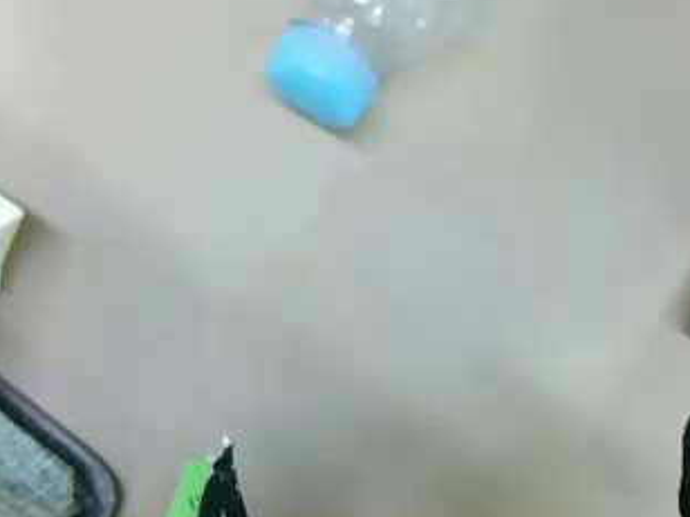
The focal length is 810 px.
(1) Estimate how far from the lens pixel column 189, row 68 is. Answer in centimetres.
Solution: 26.0 cm
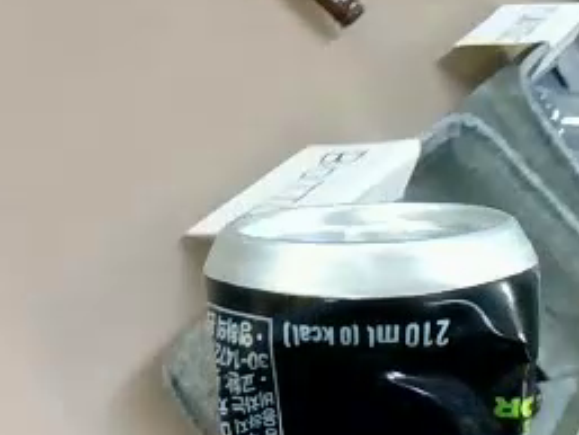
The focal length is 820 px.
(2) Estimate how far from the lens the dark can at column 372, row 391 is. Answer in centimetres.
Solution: 9.6 cm
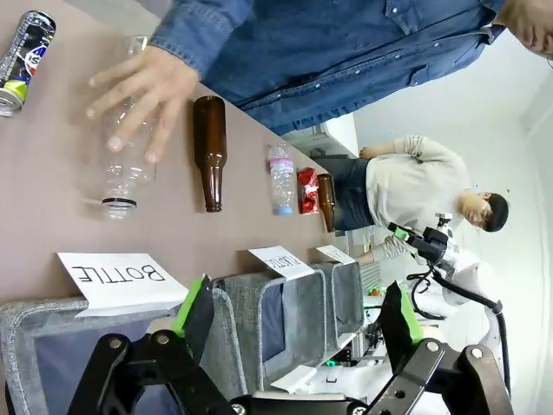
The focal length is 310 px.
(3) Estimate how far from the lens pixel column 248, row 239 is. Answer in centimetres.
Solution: 63.1 cm
